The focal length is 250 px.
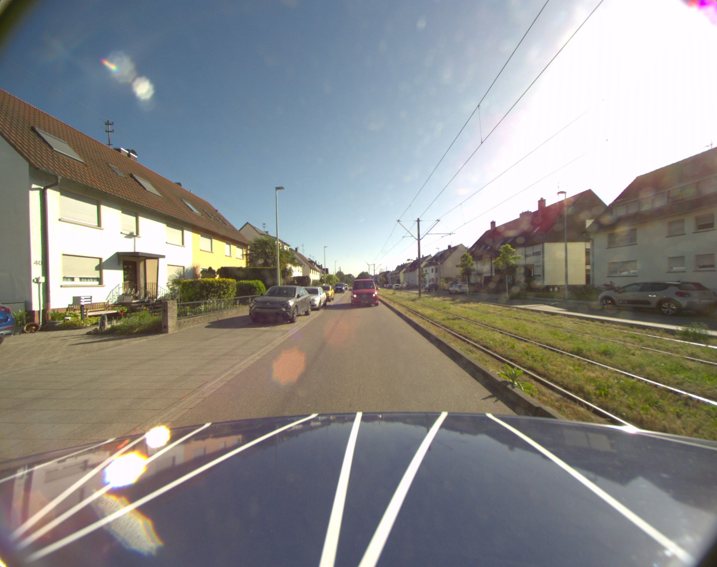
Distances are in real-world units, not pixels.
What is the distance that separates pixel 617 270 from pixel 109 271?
3657cm

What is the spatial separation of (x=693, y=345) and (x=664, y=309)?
6.89m

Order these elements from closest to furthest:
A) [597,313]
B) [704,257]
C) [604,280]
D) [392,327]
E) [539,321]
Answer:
[392,327] → [539,321] → [597,313] → [704,257] → [604,280]

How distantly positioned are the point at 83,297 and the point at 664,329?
2246cm

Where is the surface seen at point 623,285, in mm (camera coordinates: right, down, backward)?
(22861, -112, -21835)

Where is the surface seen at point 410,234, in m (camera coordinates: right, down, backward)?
(4.40, -4.53, -22.00)

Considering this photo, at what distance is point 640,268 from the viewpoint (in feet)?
67.2

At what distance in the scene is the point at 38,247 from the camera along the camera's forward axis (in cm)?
955

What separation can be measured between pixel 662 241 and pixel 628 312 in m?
11.7

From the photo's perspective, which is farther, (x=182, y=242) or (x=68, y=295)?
(x=182, y=242)

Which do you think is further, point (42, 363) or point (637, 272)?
point (637, 272)

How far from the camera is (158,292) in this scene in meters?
15.1

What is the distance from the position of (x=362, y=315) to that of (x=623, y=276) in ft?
80.8

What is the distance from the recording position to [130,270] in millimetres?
14823

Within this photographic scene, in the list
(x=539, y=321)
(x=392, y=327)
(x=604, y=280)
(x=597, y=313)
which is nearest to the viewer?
(x=392, y=327)

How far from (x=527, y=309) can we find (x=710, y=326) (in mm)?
6485

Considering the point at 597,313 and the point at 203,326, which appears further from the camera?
the point at 597,313

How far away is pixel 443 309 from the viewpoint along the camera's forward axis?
1458 centimetres

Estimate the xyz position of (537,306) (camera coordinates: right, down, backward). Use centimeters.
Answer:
(1222, 136, -1735)

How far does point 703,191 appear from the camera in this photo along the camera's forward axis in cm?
1694

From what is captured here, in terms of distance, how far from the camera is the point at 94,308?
11450 mm

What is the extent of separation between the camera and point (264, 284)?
18368mm

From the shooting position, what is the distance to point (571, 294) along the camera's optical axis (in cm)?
2349
